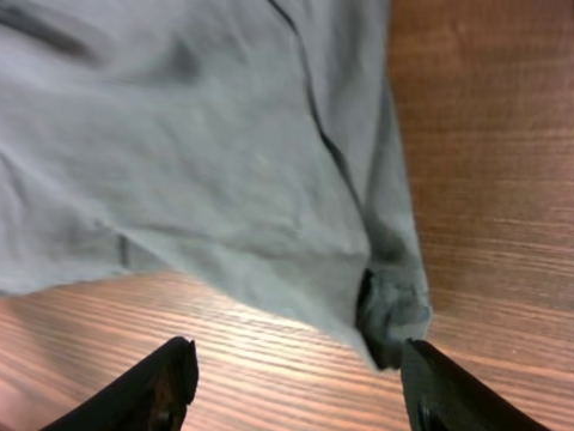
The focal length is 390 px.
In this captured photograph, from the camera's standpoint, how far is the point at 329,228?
177mm

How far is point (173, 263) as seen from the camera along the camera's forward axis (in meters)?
0.231

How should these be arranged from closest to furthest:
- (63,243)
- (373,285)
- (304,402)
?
(373,285) → (304,402) → (63,243)

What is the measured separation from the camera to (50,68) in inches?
9.02

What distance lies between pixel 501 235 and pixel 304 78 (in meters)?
0.100

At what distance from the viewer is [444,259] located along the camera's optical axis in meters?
0.158

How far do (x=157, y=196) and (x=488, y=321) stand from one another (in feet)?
0.592

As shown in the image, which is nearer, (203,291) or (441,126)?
(441,126)

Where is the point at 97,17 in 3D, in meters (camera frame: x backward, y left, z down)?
(-0.207, 0.101, -0.105)

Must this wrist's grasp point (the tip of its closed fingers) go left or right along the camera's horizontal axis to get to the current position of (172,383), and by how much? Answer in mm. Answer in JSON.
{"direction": "left", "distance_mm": 26}

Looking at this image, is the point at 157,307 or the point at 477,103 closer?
the point at 477,103

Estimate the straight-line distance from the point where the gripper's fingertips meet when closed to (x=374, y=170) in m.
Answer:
0.090

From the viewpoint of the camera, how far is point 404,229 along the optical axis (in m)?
0.161

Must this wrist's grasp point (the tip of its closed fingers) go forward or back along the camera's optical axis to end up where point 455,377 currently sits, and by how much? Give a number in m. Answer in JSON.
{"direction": "back", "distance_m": 0.025}

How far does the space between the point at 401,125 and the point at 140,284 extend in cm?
19.7

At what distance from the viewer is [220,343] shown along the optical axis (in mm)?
239

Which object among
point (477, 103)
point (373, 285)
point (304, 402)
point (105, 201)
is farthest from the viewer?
point (105, 201)

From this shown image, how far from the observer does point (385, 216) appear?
0.163m

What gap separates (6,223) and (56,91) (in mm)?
129

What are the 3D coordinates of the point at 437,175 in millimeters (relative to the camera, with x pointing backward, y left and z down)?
(-150, -59, -16)

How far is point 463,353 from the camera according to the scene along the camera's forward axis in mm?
166

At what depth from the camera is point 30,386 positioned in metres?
0.396

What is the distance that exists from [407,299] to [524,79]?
9.7 centimetres

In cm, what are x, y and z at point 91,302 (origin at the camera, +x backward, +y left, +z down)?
(-29.6, 14.7, 6.5)

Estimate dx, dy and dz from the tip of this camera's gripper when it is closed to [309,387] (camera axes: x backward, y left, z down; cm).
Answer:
(-12.0, -1.0, 6.1)

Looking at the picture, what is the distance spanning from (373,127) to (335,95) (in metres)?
0.020

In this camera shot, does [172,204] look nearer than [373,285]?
No
